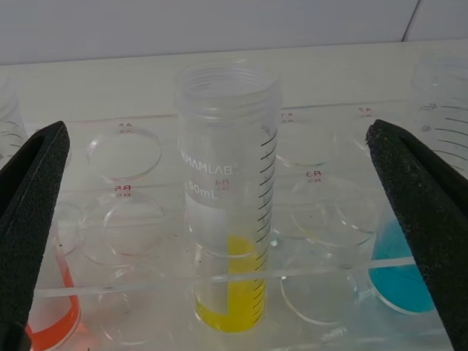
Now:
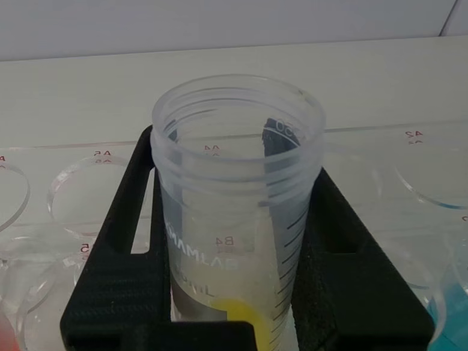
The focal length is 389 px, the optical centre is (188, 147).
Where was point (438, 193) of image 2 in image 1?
hidden
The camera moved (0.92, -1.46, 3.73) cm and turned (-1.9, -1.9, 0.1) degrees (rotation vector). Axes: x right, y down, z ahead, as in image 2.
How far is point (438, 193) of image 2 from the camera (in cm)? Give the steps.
In image 1: hidden, so can't triangulate
Depth ~ 20.3 cm
